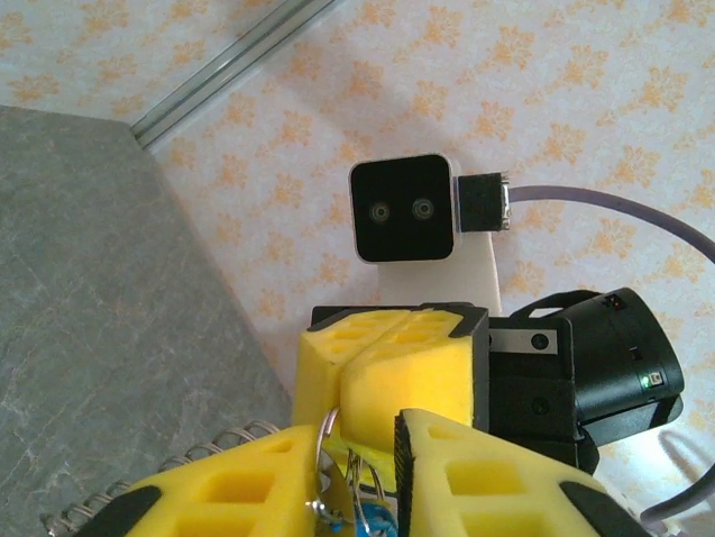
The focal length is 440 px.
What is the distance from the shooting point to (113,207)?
56.1 cm

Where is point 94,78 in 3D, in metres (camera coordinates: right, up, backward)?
(-0.321, 0.232, -0.530)

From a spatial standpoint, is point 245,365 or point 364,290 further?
point 364,290

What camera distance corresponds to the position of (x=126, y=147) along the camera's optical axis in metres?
0.64

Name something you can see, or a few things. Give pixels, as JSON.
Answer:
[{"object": "coiled strand", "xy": [204, 449]}]

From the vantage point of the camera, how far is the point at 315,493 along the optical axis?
0.08m

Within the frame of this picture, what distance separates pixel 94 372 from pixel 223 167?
1.240 feet

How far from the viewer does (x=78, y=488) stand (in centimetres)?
36.9

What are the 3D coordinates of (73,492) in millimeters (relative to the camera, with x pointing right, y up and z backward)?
(-239, -189, -365)

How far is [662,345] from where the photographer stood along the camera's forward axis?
0.20 m

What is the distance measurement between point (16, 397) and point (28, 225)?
0.590 feet

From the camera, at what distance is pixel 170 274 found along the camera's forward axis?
0.59 meters

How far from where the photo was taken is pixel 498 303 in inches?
7.15

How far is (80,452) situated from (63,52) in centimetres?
40.9

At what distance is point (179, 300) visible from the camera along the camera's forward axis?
586mm

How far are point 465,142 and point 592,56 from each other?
0.594ft

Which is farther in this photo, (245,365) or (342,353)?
(245,365)

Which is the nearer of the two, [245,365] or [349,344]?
[349,344]
